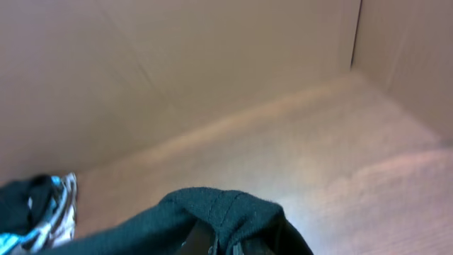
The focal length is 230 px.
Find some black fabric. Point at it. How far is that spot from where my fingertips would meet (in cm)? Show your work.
Where the fingertips would meet: at (223, 210), depth ≈ 9.5 cm
Black fabric: at (21, 217), depth ≈ 66.0 cm
Ahead = object depth - fingertip depth = 66.0 - 9.5 = 56.5 cm
Right of the fingertips ≈ -58.8 cm
Down from the fingertips ≈ 22.8 cm
Total distance = sqrt(ahead^2 + right^2 + down^2) = sqrt(56.5^2 + (-58.8)^2 + 22.8^2) = 84.7 cm
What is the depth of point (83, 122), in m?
0.71
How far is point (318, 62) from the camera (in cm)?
79.8
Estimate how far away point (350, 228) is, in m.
0.53
